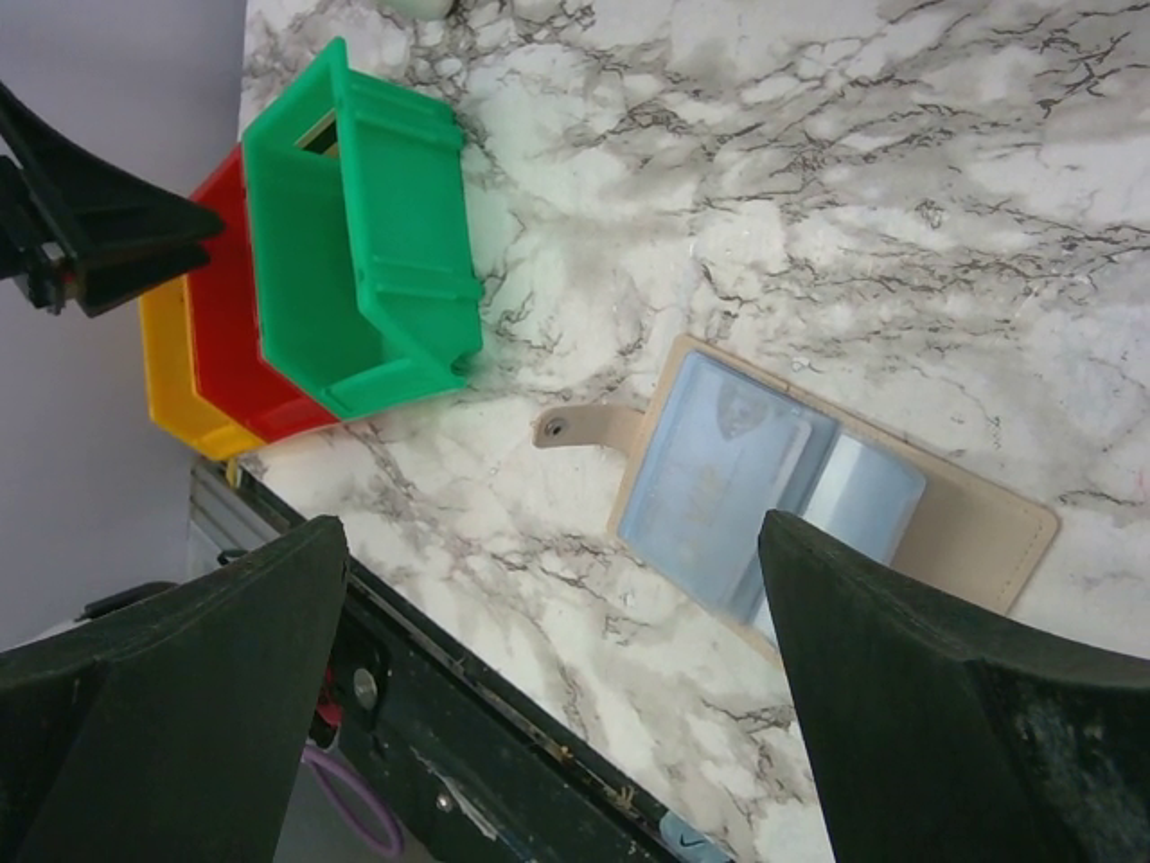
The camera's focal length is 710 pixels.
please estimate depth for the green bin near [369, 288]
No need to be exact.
344 mm.

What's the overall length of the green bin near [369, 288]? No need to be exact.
198 mm.

